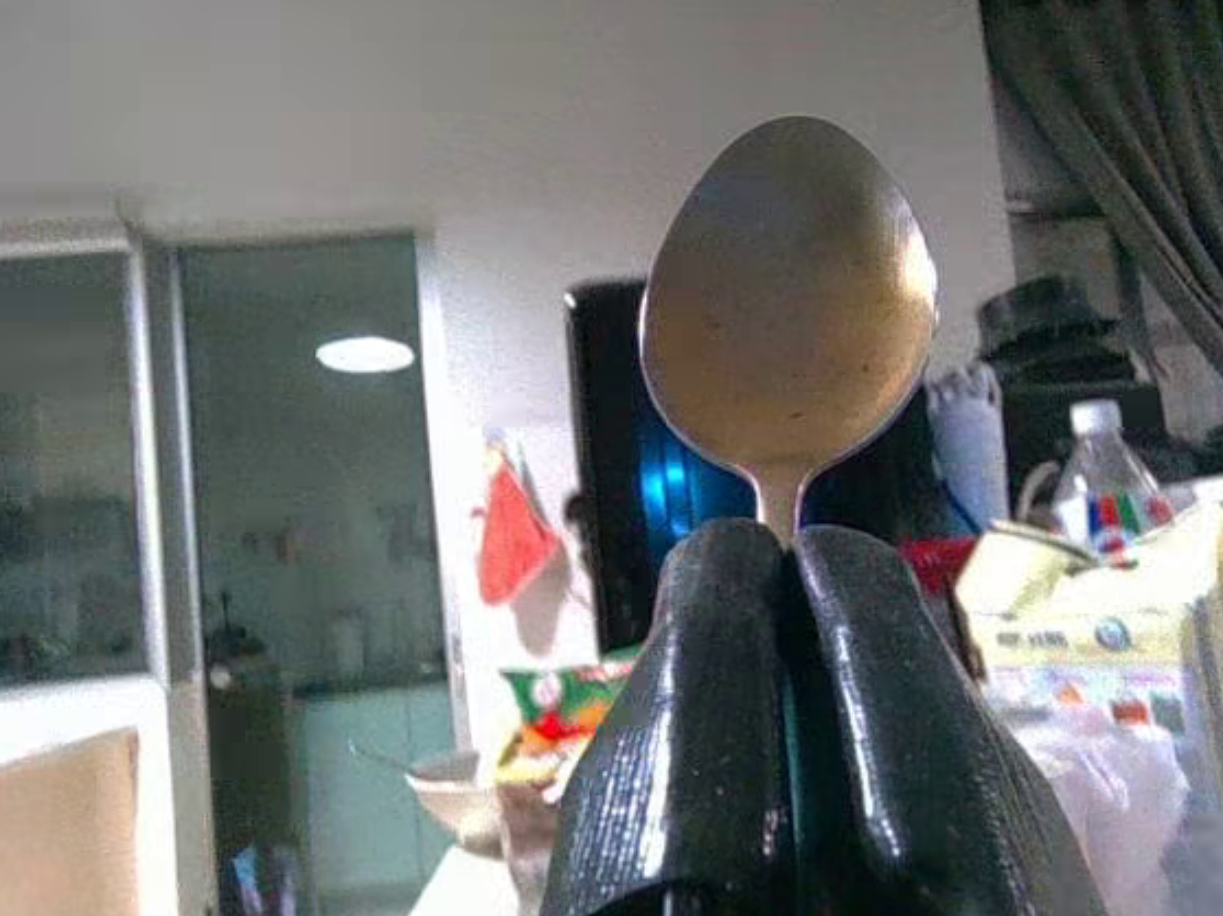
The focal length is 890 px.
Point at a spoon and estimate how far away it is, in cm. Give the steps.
Position in the image: (787, 325)
Edges: (677, 433), (895, 187)
Apparent size = √((895 − 677)² + (433 − 187)²) = 329 px
Physical size ≈ 5.0 cm
Distance from the camera = focal length × physical size / apparent size = 890 × 5.0 / 329 = 13.5 cm
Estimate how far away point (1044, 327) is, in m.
1.001
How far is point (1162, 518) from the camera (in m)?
0.580
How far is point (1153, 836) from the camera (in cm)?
41.3
